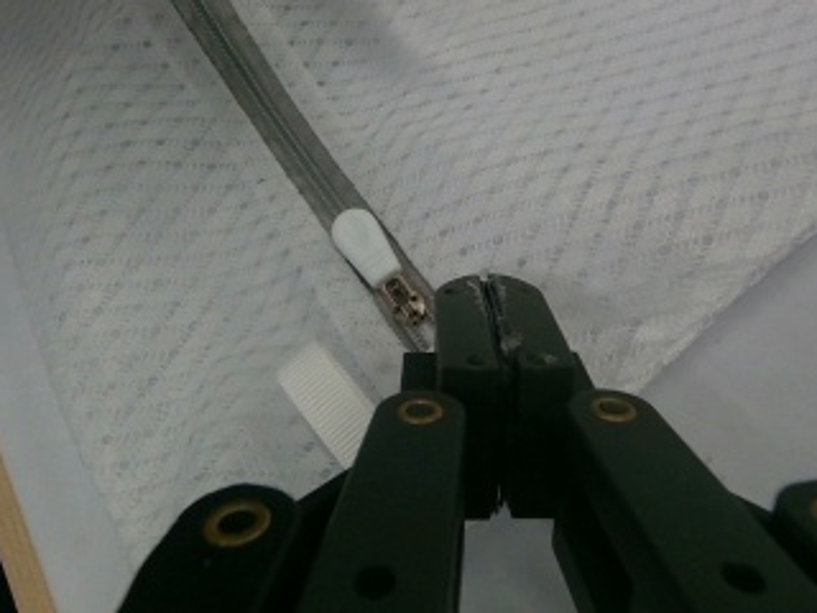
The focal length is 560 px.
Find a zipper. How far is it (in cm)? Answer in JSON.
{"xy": [402, 289], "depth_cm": 11.7}
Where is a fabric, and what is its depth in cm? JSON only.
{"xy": [601, 146], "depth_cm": 12.5}
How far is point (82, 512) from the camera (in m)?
0.124
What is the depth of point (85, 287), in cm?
13.4
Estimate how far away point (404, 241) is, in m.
0.126
